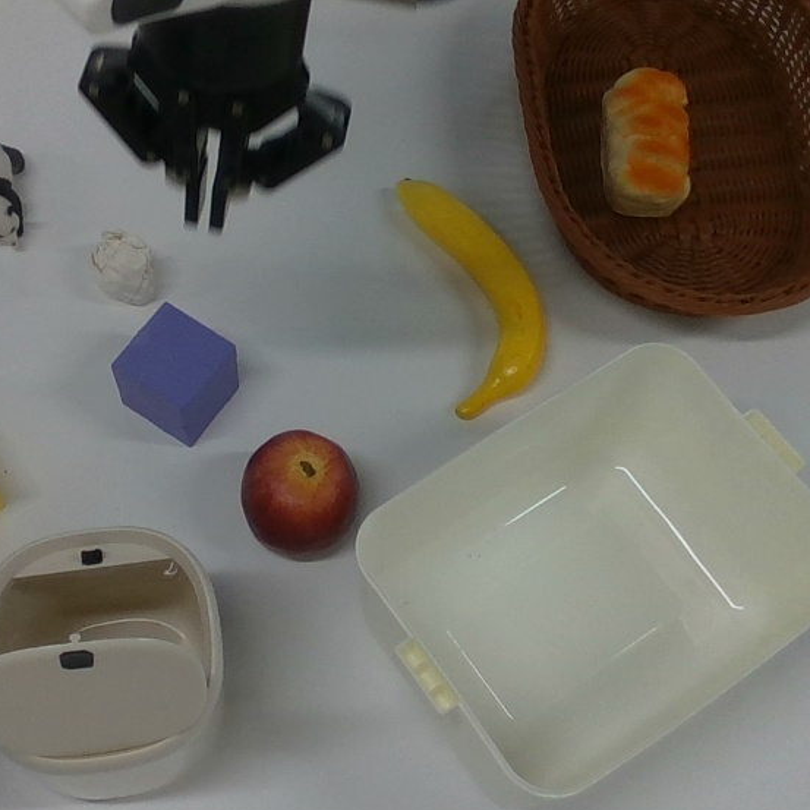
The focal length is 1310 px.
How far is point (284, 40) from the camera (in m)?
0.553
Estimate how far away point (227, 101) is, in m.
0.595
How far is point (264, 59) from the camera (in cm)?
55.4
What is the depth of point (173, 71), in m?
0.561
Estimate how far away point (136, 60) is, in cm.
59.2
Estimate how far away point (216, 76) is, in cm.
55.7
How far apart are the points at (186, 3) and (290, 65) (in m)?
0.079
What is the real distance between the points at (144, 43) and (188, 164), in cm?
8.7
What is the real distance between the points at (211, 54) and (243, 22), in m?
0.023
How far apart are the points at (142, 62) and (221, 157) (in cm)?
6.0
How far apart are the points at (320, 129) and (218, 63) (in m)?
0.075
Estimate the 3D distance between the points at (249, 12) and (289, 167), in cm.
11.1
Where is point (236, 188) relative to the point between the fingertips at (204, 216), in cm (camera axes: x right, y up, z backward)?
2.0, 0.8, 4.2
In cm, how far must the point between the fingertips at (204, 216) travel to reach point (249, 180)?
4.9
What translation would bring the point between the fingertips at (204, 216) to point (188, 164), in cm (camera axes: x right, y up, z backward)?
-0.4, 1.8, 4.9
